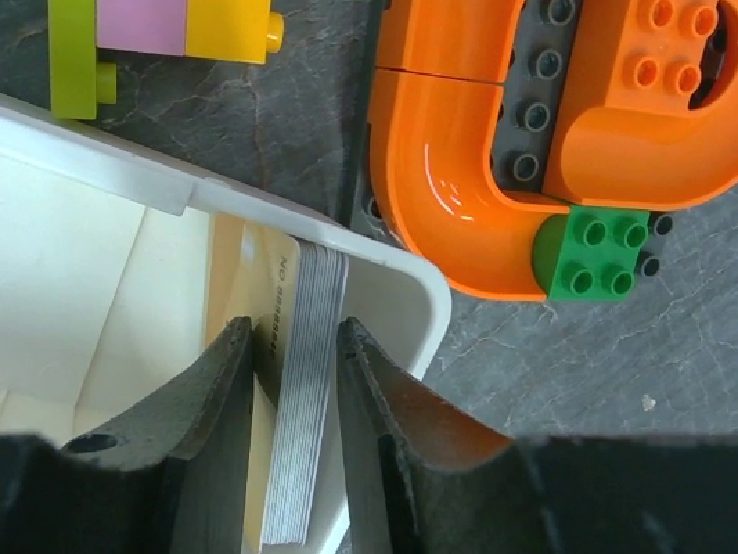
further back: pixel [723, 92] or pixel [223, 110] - Pixel [723, 92]
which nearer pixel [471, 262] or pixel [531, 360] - Pixel [471, 262]
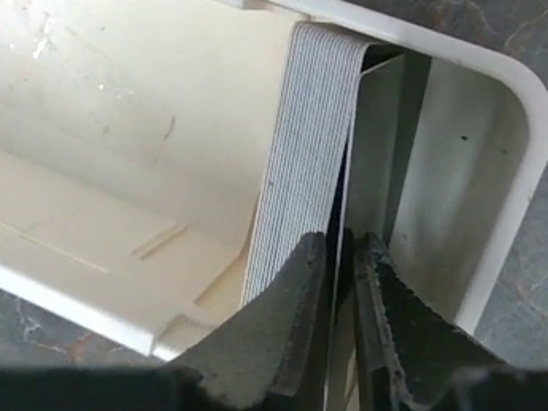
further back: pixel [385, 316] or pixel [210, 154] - Pixel [210, 154]
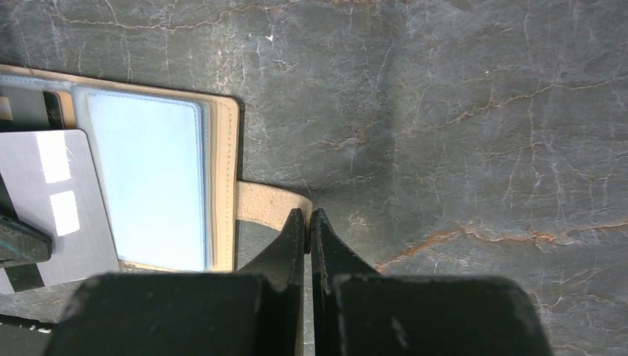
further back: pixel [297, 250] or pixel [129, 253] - Pixel [129, 253]
